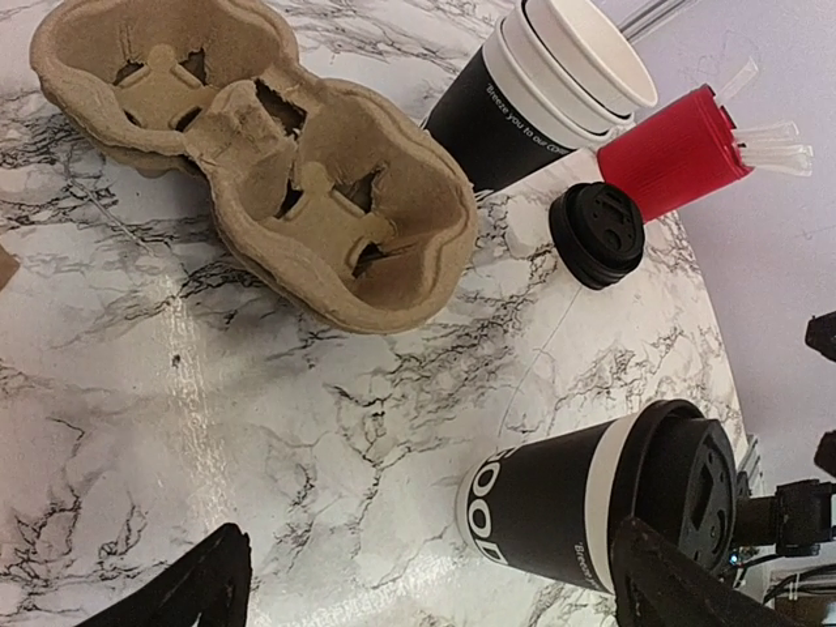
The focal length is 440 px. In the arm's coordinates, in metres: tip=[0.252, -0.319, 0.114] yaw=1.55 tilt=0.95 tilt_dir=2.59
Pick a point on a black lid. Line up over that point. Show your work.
Black lid: pixel (596, 222)
Going straight down, the gripper lands at: (291, 514)
Offset right in the image ≈ 0.212 m
Offset up in the image ≈ 0.202 m
Image right, in the arm's axes = (cos(yaw), sin(yaw)) = (cos(1.55), sin(1.55)) = (0.021, 1.000)
Image up, in the arm's axes = (-sin(yaw), cos(yaw)) = (-1.000, 0.021)
Move = offset right × image right + offset up × image up = 0.212 × (0.021, 1.000) + 0.202 × (-1.000, 0.021) = (-0.198, 0.216) m
New position = tip + move = (0.252, -0.319) + (-0.198, 0.216) = (0.054, -0.103) m
Length of the move = √((-0.198)² + 0.216²) = 0.293 m
Lined up to begin with (within 0.02 m)? 0.293 ≥ 0.02, so no
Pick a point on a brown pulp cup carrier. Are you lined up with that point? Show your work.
Brown pulp cup carrier: pixel (344, 205)
Going straight down, the gripper lands at: (291, 514)
Offset right in the image ≈ 0.007 m
Offset up in the image ≈ 0.143 m
Image right, in the arm's axes = (cos(yaw), sin(yaw)) = (cos(1.55), sin(1.55)) = (0.021, 1.000)
Image up, in the arm's axes = (-sin(yaw), cos(yaw)) = (-1.000, 0.021)
Move = offset right × image right + offset up × image up = 0.007 × (0.021, 1.000) + 0.143 × (-1.000, 0.021) = (-0.143, 0.010) m
New position = tip + move = (0.252, -0.319) + (-0.143, 0.010) = (0.109, -0.309) m
Length of the move = √((-0.143)² + 0.010²) = 0.143 m
Lined up (within 0.02 m)? 0.143 ≥ 0.02, so no
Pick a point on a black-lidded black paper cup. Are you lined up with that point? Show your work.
Black-lidded black paper cup: pixel (541, 508)
Going straight down, the gripper lands at: (291, 514)
Offset right in the image ≈ 0.079 m
Offset up in the image ≈ 0.003 m
Image right, in the arm's axes = (cos(yaw), sin(yaw)) = (cos(1.55), sin(1.55)) = (0.021, 1.000)
Image up, in the arm's axes = (-sin(yaw), cos(yaw)) = (-1.000, 0.021)
Move = offset right × image right + offset up × image up = 0.079 × (0.021, 1.000) + 0.003 × (-1.000, 0.021) = (-0.001, 0.079) m
New position = tip + move = (0.252, -0.319) + (-0.001, 0.079) = (0.251, -0.240) m
Length of the move = √((-0.001)² + 0.079²) = 0.079 m
Lined up (within 0.02 m)? 0.079 ≥ 0.02, so no
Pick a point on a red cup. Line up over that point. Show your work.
Red cup: pixel (677, 157)
Going straight down, the gripper lands at: (291, 514)
Offset right in the image ≈ 0.322 m
Offset up in the image ≈ 0.302 m
Image right, in the arm's axes = (cos(yaw), sin(yaw)) = (cos(1.55), sin(1.55)) = (0.021, 1.000)
Image up, in the arm's axes = (-sin(yaw), cos(yaw)) = (-1.000, 0.021)
Move = offset right × image right + offset up × image up = 0.322 × (0.021, 1.000) + 0.302 × (-1.000, 0.021) = (-0.295, 0.328) m
New position = tip + move = (0.252, -0.319) + (-0.295, 0.328) = (-0.043, 0.009) m
Length of the move = √((-0.295)² + 0.328²) = 0.441 m
Lined up to begin with (within 0.02 m)? 0.441 ≥ 0.02, so no
